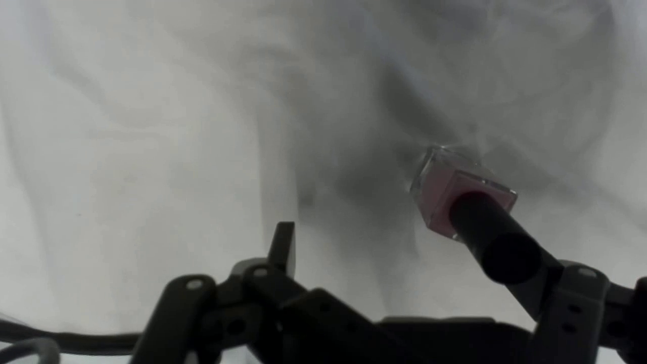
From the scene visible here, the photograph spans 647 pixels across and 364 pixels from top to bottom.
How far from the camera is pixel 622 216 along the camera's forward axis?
0.600ft

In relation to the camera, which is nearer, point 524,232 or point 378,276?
point 524,232

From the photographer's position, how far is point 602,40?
0.523ft

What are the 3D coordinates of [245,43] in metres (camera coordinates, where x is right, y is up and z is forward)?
(-0.036, 0.064, 0.170)

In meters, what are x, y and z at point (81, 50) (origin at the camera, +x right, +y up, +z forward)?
(-0.116, 0.064, 0.176)

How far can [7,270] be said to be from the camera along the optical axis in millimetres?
218

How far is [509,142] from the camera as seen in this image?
176mm

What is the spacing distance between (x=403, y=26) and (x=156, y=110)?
0.12 m

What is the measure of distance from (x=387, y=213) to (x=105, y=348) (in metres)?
0.19

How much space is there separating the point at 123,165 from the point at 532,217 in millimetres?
211

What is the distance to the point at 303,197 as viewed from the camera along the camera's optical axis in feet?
0.63

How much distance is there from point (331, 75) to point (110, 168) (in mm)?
125

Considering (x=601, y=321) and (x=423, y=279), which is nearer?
(x=601, y=321)

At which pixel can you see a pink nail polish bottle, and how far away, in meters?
[440, 190], 0.150 meters

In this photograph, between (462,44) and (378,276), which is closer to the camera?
(462,44)

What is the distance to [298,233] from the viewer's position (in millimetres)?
198

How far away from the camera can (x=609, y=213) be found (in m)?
0.18

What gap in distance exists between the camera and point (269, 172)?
189 millimetres
